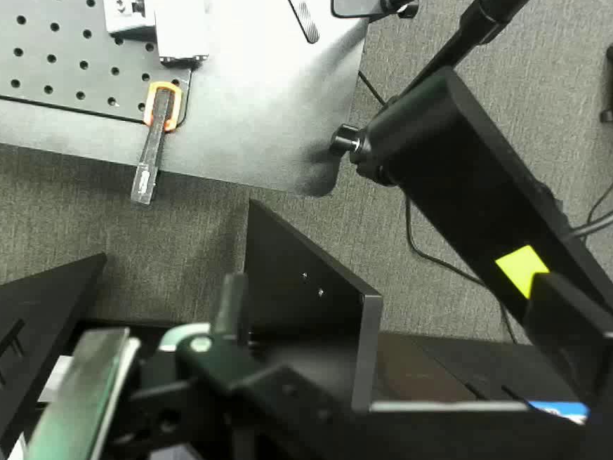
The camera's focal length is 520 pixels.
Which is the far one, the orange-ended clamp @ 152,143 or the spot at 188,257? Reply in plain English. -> When the orange-ended clamp @ 152,143 and the spot at 188,257 are compared by camera distance, the farther is the spot at 188,257.
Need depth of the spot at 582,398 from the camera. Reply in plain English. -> The estimated depth of the spot at 582,398 from the camera is 13.1cm.
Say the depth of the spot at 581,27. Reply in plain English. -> The distance between the lens and the spot at 581,27 is 140.1cm.
